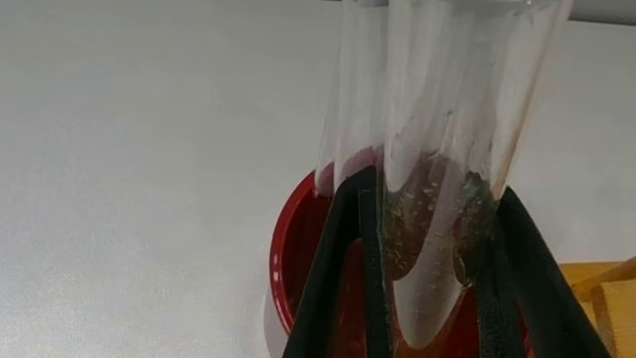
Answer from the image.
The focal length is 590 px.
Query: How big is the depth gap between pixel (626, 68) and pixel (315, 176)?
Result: 0.165 m
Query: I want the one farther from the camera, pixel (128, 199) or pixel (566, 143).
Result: pixel (566, 143)
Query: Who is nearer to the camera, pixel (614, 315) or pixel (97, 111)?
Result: pixel (614, 315)
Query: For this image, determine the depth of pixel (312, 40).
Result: 0.322 m
